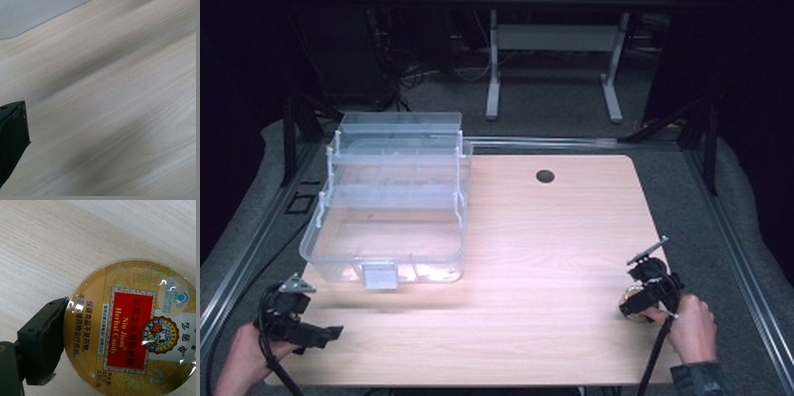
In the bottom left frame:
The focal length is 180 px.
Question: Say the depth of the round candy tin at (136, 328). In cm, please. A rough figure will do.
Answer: The round candy tin at (136, 328) has a depth from the camera of 7 centimetres.

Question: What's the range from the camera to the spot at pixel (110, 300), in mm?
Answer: Seen from the camera, the spot at pixel (110, 300) lies at a depth of 67 millimetres.

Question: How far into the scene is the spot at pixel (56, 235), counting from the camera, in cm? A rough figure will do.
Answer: The spot at pixel (56, 235) lies at roughly 11 centimetres from the camera.

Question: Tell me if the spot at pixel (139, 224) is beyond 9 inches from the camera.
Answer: No

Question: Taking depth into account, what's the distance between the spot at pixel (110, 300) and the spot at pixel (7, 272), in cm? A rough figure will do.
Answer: The estimated distance from the spot at pixel (7, 272) to the spot at pixel (110, 300) is 7 centimetres.

